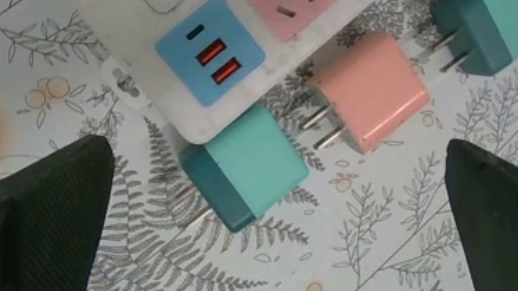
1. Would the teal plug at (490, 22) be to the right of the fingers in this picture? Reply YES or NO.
YES.
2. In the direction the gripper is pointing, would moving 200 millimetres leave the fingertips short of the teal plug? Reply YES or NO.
NO.
